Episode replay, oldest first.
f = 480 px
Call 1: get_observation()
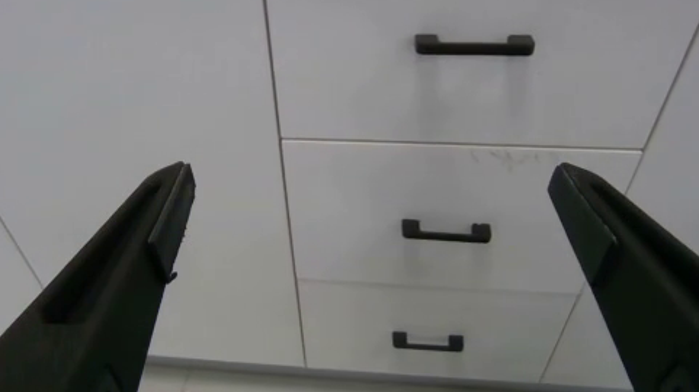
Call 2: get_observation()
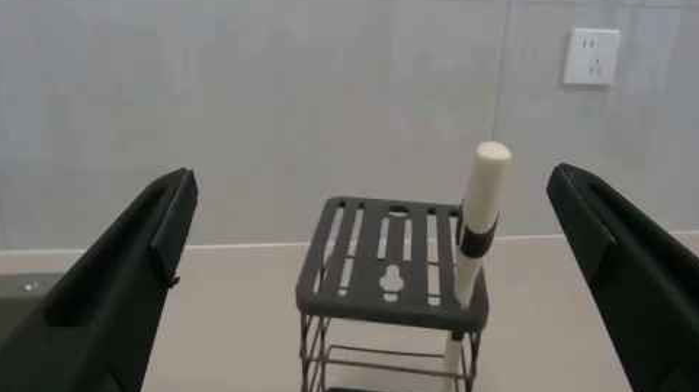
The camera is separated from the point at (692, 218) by 882 mm.
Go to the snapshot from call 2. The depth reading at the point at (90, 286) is 86 mm.
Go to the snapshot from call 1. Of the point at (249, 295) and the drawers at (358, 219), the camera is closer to the drawers at (358, 219).
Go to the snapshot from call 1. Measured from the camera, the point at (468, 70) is 448 mm away.
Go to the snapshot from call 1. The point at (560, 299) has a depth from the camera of 620 mm.
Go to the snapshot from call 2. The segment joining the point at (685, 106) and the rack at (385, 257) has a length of 758 mm.
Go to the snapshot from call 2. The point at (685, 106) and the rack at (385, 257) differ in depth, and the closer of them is the rack at (385, 257).
